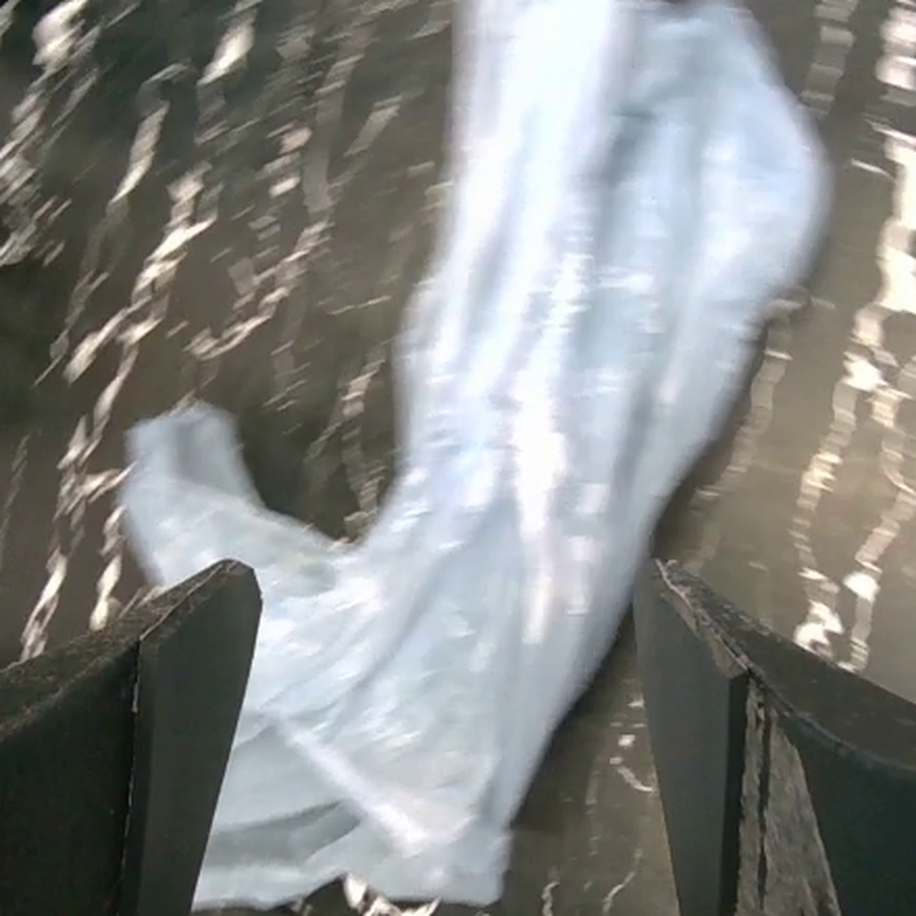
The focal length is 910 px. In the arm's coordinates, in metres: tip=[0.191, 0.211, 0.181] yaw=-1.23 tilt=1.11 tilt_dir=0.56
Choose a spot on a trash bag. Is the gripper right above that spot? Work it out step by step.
Trash bag: pixel (642, 177)
Spot straight below the gripper: (669, 618)
Offset right in the image ≈ 0.010 m (as if seen from straight overhead; perspective puts the point's pixel left of the landing spot)
Offset up in the image ≈ 0.133 m
Image right, in the arm's axes = (cos(yaw), sin(yaw)) = (cos(-1.23), sin(-1.23)) = (0.334, -0.942)
Image up, in the arm's axes = (-sin(yaw), cos(yaw)) = (0.942, 0.334)
Move = offset right × image right + offset up × image up = 0.010 × (0.334, -0.942) + 0.133 × (0.942, 0.334) = (0.129, 0.035) m
New position = tip + move = (0.191, 0.211) + (0.129, 0.035) = (0.320, 0.246) m
Distance to move = √(0.129² + 0.035²) = 0.134 m
Lined up (within 0.02 m)? 0.134 ≥ 0.02, so no
